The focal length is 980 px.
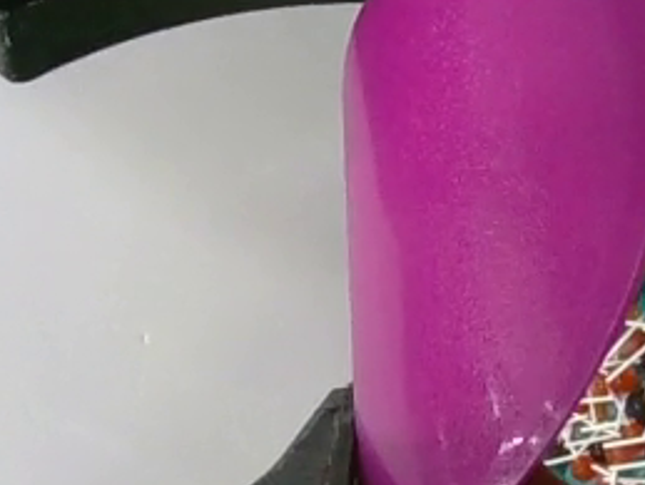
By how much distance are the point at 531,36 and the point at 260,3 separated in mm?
75

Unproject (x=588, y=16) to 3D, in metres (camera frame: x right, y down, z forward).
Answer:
(0.034, -0.029, 0.123)

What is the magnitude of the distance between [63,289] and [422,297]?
55.3 cm

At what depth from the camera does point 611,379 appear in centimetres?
46.7

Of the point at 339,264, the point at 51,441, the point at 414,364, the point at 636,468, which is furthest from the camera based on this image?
the point at 339,264

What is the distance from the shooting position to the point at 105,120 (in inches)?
26.37

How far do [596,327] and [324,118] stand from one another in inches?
24.92

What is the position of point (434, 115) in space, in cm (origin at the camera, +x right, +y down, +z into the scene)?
(1.4, -1.6, 12.1)

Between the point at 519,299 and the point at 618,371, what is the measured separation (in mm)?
382

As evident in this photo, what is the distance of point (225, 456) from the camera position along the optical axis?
2.119 ft

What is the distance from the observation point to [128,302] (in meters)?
0.648

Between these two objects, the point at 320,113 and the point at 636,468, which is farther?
the point at 320,113

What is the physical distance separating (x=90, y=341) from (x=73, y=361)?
0.016 metres

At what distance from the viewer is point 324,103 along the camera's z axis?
0.728 metres

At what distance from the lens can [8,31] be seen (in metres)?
0.164

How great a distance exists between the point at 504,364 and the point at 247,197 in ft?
1.954

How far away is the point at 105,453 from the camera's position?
621 mm

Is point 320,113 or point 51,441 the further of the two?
point 320,113

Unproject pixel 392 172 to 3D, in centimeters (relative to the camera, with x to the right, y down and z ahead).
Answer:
(0.9, -0.9, 12.3)

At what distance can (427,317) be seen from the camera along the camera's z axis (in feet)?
0.362

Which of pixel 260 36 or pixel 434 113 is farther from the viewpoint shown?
pixel 260 36

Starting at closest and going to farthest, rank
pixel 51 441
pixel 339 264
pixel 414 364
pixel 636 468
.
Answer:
1. pixel 414 364
2. pixel 636 468
3. pixel 51 441
4. pixel 339 264

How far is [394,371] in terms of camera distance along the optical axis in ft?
0.368
